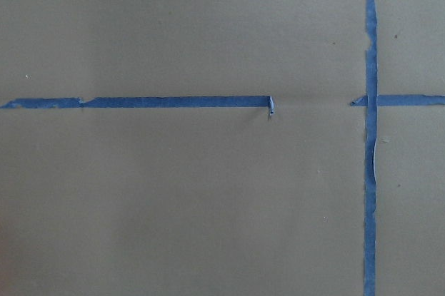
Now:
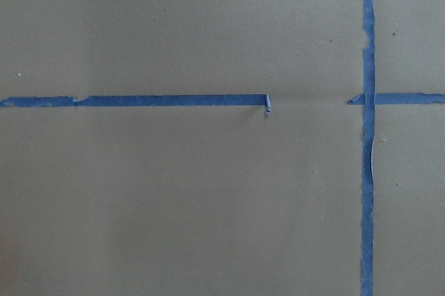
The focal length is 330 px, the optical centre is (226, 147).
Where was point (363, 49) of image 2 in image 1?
[365, 51]
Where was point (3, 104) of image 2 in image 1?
[11, 105]
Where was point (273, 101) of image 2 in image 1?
[277, 103]
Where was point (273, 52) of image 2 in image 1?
[276, 54]
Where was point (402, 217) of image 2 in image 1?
[404, 218]
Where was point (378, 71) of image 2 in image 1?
[380, 73]
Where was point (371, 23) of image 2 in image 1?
[373, 25]
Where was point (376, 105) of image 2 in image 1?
[379, 106]
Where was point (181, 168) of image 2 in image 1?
[186, 169]
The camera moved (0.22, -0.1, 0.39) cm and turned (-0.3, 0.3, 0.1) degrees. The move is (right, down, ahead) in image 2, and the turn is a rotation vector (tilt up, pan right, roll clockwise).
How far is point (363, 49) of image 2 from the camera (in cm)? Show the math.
Match in image 1: (365, 51)
Lens distortion: small
With the camera's turn undone = (365, 51) rotated by (0.3, -0.3, -0.1) degrees = (363, 49)
Parallax in x = 363 - 363 = 0 px, too small to triangulate
Depth by eye ≈ 29.9 cm
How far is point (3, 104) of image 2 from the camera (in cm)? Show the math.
Match in image 1: (11, 105)
Lens distortion: small
With the camera's turn undone = (11, 105) rotated by (0.3, -0.3, -0.1) degrees = (8, 103)
Parallax in x = 8 - 3 = 5 px, too small to triangulate
Depth by eye ≈ 31.8 cm
